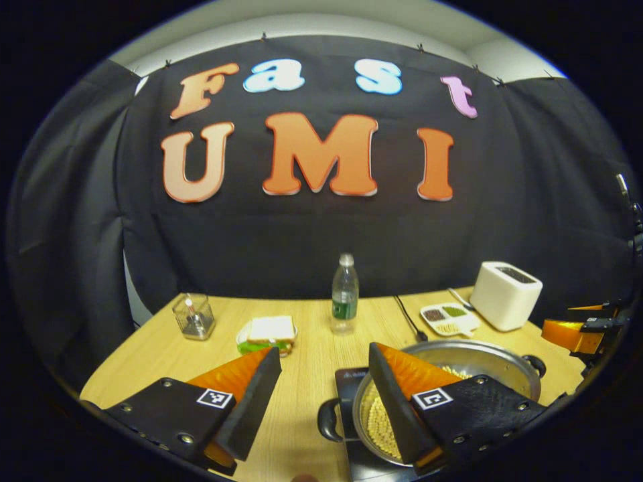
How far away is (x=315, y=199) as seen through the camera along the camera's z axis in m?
0.641

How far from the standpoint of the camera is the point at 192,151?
591mm

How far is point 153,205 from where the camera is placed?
65.7cm

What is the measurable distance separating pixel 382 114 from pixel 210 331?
86.1 centimetres

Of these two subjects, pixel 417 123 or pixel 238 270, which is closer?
pixel 417 123

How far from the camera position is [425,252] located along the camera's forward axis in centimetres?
67.5

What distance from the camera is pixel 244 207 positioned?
2.148 ft

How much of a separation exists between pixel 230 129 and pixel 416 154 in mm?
606

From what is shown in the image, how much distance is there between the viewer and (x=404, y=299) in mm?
637

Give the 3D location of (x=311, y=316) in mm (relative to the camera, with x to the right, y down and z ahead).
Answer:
(-29, 240, 566)

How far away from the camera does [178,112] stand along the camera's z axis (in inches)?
21.05

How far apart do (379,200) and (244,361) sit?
2.024 feet

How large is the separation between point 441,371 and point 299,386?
0.342 metres

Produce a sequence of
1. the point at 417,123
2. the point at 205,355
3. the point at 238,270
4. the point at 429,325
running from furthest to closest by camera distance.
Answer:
the point at 238,270, the point at 417,123, the point at 429,325, the point at 205,355

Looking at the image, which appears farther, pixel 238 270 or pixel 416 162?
pixel 238 270

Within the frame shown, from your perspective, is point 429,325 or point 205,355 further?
point 429,325

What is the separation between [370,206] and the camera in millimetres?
641

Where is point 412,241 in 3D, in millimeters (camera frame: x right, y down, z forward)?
(304, 0, 666)

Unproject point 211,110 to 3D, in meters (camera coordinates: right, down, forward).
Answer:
(-0.385, -0.525, 0.543)

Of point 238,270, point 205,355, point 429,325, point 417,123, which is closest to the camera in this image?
point 205,355

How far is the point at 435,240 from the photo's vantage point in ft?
2.168

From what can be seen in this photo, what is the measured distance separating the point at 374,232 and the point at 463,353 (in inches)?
19.19

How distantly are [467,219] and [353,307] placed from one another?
54.0 centimetres
